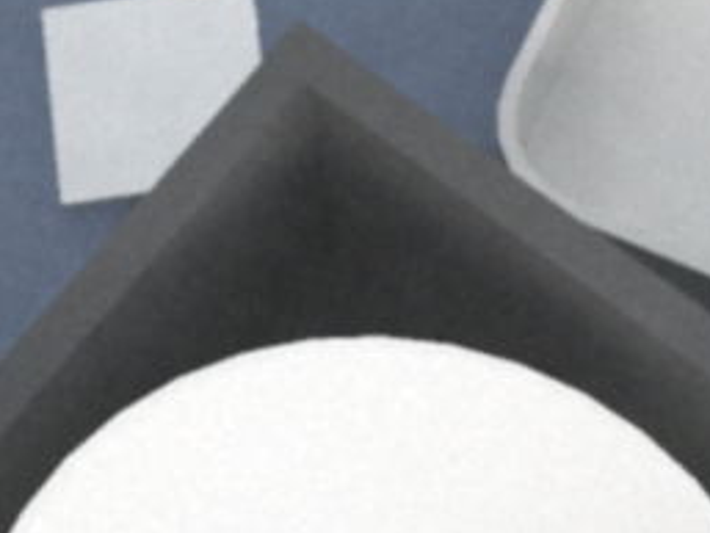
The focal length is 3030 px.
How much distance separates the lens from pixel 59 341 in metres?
0.732

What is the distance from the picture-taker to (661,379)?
0.748 metres

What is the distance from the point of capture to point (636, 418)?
0.792m

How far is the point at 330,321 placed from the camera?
85.3 cm

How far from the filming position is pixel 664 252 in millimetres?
805
